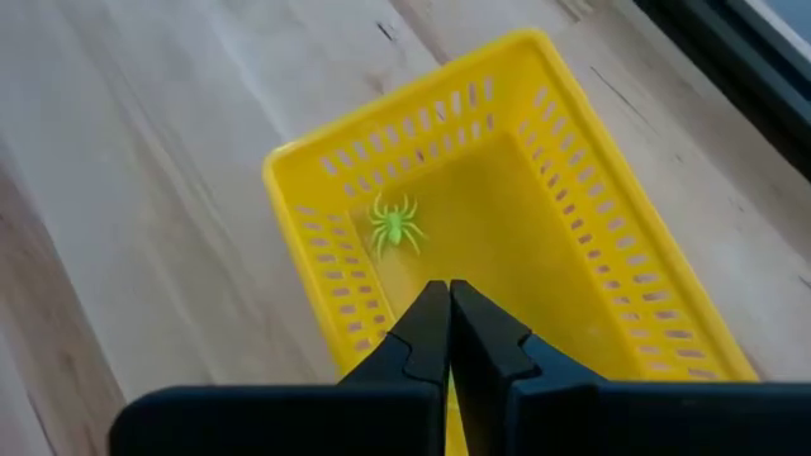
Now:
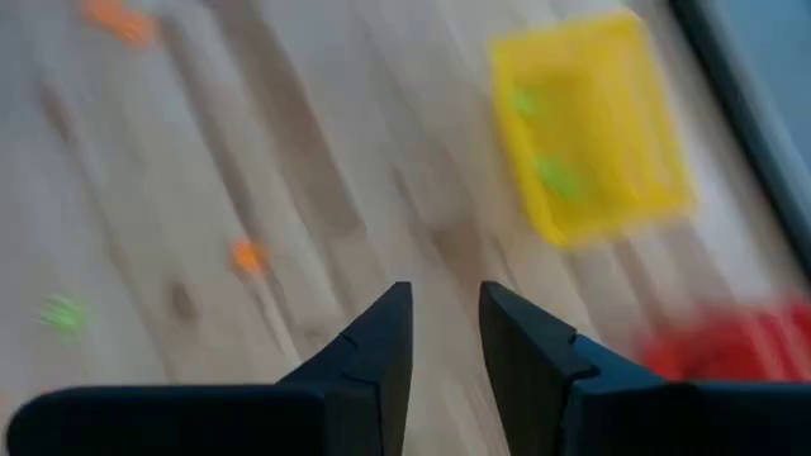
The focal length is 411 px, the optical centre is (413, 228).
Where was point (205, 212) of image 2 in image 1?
out of view
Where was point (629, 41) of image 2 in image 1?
[542, 83]
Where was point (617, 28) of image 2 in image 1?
[511, 66]
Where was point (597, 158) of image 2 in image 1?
[555, 296]
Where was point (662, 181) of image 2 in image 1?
[685, 355]
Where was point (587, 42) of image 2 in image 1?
[468, 102]
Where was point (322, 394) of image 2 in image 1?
on the gripper
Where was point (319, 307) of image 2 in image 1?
out of view
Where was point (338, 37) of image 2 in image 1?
[111, 178]
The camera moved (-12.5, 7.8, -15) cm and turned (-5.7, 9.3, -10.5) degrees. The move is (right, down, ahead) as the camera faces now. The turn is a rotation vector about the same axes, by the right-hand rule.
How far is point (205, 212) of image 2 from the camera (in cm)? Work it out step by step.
Match in image 1: out of view, so can't triangulate
Depth ≈ 31.9 cm
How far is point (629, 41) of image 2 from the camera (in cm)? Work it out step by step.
Match in image 1: (542, 83)
Lens distortion: small
Corrected for the turn = (542, 83) rotated by (5.7, -9.3, 10.5) degrees = (503, 63)
Parallax in x = 503 - 629 = -126 px
Pixels from centre = 503 - 413 = 90 px
Depth = (focal length * move right - pixels from centre * move ahead) / parallax = (411 * (-12.5) - 90 * (-15)) / (-126) = (-5137.5 - (-1350)) / (-126) = -3787.5 / (-126) = 30.1 cm
